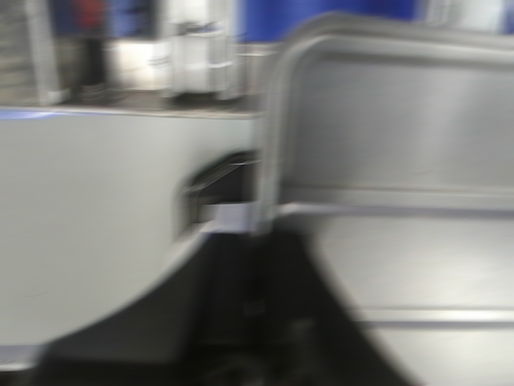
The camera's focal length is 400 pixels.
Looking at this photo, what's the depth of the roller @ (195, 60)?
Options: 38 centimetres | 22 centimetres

22 centimetres

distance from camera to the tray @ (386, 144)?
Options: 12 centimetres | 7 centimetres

12 centimetres

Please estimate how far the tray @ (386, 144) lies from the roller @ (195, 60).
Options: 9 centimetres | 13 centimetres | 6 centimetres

13 centimetres

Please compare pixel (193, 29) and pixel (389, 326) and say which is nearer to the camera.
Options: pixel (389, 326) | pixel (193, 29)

pixel (389, 326)

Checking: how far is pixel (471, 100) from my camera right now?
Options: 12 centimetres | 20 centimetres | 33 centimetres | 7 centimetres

12 centimetres

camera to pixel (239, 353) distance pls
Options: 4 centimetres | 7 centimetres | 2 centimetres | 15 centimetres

7 centimetres

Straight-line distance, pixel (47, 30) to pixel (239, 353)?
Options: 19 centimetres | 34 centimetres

19 centimetres

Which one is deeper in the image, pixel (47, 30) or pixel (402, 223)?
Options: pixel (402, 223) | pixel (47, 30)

pixel (47, 30)

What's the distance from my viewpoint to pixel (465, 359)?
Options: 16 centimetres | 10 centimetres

16 centimetres

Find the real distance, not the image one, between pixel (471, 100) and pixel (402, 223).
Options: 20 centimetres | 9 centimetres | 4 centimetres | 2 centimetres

4 centimetres

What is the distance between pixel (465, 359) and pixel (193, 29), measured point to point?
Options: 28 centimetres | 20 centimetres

20 centimetres

